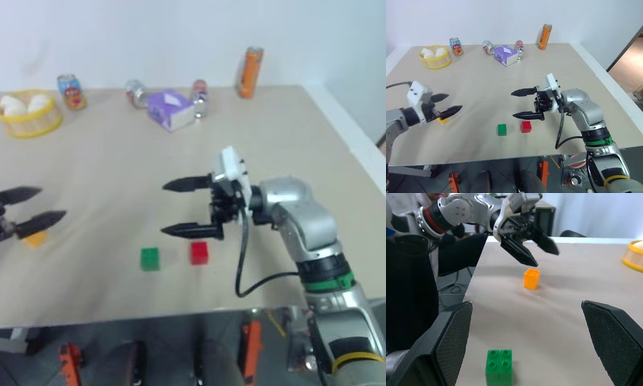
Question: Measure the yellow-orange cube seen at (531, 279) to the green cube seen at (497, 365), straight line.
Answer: about 221 millimeters

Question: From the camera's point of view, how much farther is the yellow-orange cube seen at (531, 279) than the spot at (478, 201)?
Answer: about 55 millimeters

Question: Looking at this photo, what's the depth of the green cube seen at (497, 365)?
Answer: about 173 millimeters

